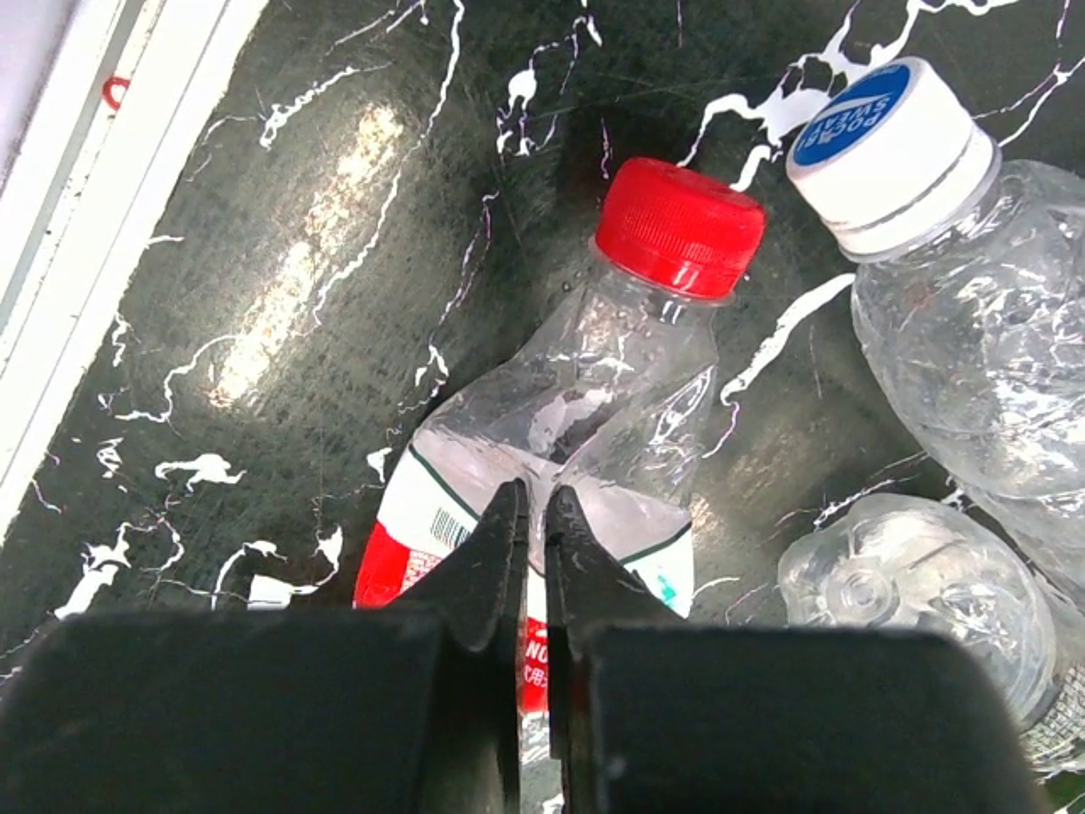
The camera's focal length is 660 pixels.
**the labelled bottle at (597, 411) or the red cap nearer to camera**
the red cap

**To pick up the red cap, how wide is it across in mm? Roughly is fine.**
approx. 30 millimeters

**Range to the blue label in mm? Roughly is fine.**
approx. 125 millimeters

